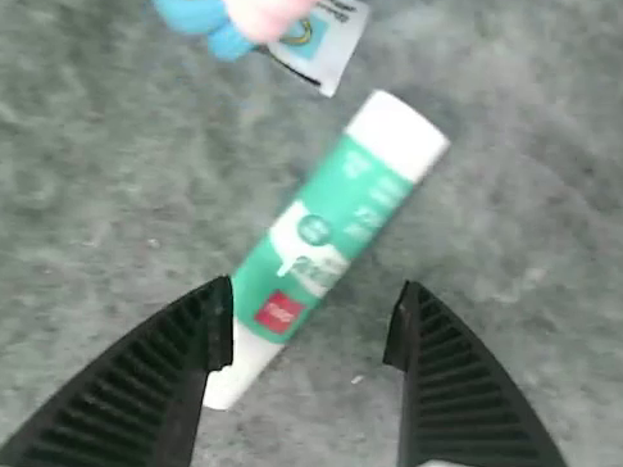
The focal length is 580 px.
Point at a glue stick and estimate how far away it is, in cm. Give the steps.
Location: (387, 149)
Edges: (272, 226), (337, 280)
Size in the image = √((337 − 272)² + (280 − 226)²) = 85 px
Real size ≈ 2.0 cm
Distance from the camera = focal length × real size ÷ size in the image = 580 × 2.0 ÷ 85 = 13.6 cm
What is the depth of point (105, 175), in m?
0.148
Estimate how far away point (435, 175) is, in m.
0.144
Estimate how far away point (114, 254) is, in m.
0.151
